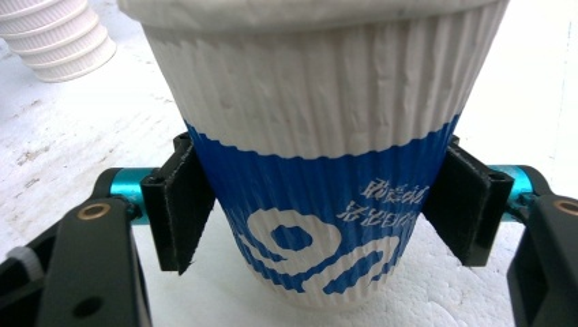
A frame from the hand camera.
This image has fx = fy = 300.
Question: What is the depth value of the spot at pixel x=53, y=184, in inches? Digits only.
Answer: 7.2

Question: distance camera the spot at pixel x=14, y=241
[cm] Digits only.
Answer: 15.7

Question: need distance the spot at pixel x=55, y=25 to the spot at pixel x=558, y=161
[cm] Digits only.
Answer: 35.6

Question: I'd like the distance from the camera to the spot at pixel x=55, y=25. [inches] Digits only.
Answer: 9.6

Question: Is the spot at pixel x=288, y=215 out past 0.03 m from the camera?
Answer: Yep

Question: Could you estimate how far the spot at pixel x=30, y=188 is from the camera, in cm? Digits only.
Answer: 18.4

